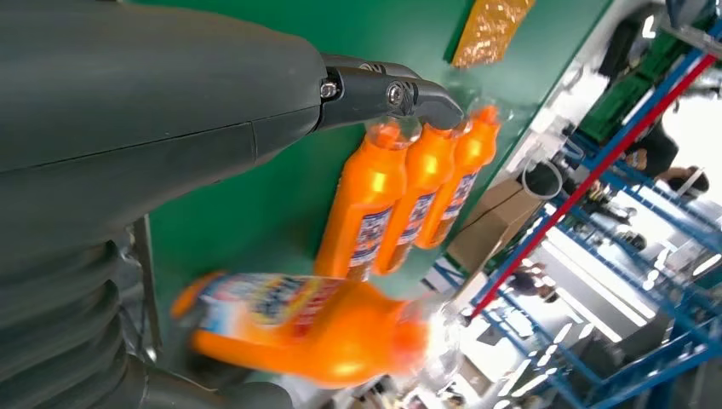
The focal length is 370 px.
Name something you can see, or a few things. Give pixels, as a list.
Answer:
- held bottle (307, 328)

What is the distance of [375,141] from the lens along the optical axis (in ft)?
1.295
